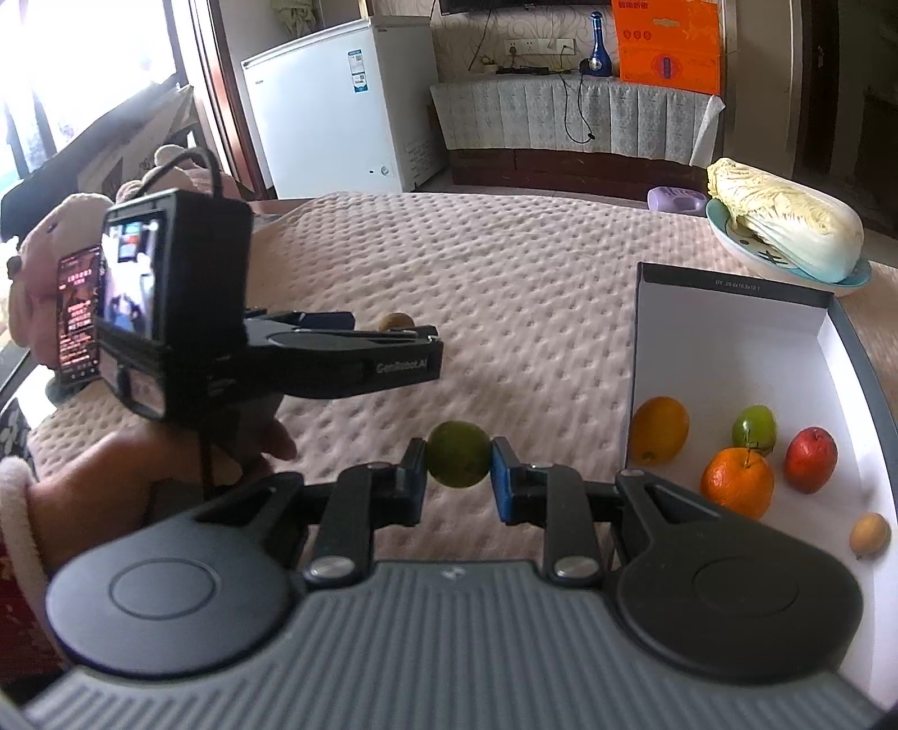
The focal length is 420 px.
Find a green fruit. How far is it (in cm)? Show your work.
Location: (459, 450)
Edges: (458, 421), (458, 487)
Apparent size = 487 - 421 = 66 px
Physical size: about 2.2 cm
Depth = focal length * physical size / apparent size = 420 * 2.2 / 66 = 14.0 cm
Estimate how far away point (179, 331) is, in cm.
11.0
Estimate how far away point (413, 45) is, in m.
1.551
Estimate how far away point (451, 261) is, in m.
0.394
